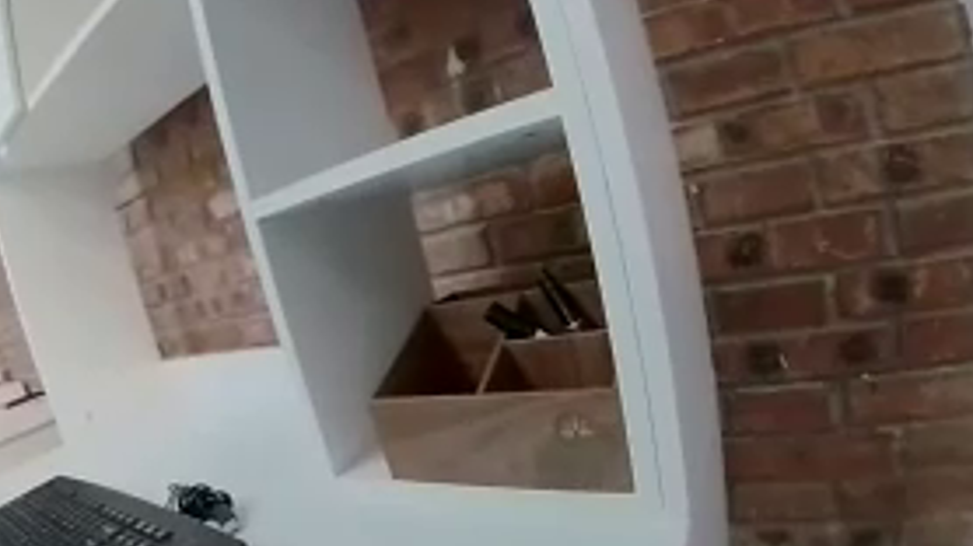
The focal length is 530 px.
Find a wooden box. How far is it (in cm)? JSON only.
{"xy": [526, 421], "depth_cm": 33.2}
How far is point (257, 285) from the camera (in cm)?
91.0
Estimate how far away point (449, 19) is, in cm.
59.4
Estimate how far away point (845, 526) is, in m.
0.498
